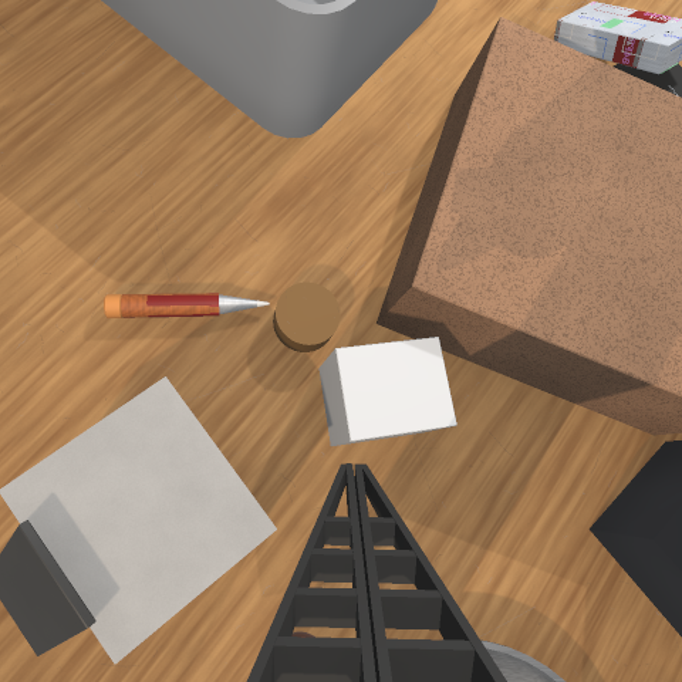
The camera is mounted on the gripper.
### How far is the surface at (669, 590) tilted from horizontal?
90 deg

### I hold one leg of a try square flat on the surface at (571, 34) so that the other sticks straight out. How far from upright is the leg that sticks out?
90 deg

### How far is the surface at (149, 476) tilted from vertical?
90 deg

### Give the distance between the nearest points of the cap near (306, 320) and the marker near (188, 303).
0.5 cm

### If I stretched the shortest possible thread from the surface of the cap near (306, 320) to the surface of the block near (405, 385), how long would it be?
1.2 cm

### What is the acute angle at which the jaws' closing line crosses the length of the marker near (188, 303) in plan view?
5 deg

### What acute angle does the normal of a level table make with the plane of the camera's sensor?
72 deg

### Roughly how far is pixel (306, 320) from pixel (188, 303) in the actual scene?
7.6 cm

